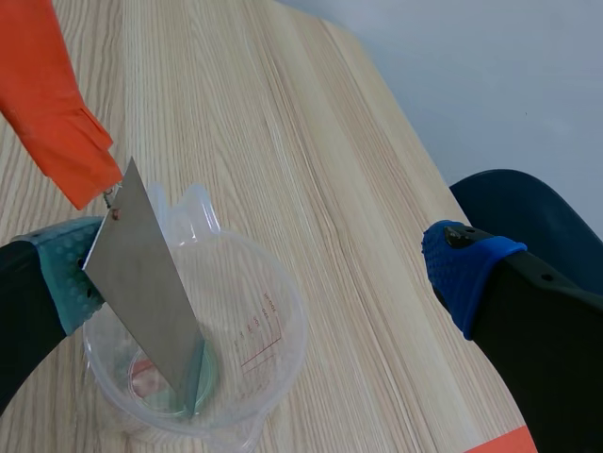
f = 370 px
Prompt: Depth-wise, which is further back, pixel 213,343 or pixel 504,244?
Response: Pixel 213,343 is the farther one.

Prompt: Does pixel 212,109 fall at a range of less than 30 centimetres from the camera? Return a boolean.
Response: False

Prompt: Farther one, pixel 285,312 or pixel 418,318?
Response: That would be pixel 418,318.

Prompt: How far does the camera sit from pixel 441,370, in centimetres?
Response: About 30.6 centimetres from the camera.

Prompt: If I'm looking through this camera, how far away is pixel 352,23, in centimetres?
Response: Estimated at 65.5 centimetres.

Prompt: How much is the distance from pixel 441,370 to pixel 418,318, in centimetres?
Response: About 4.6 centimetres.

